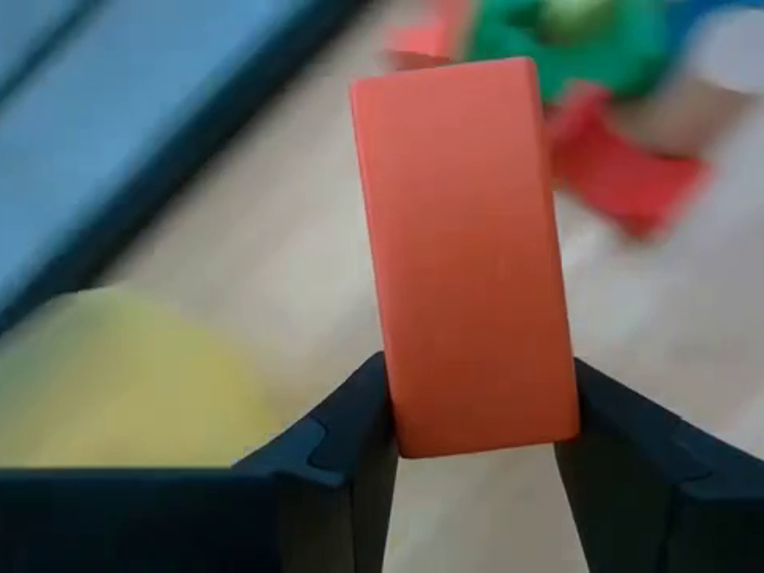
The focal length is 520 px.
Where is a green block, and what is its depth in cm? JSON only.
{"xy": [616, 58], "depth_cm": 21.0}
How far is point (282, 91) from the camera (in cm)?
24.7
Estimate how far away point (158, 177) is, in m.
0.245
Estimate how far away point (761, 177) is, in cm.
21.2
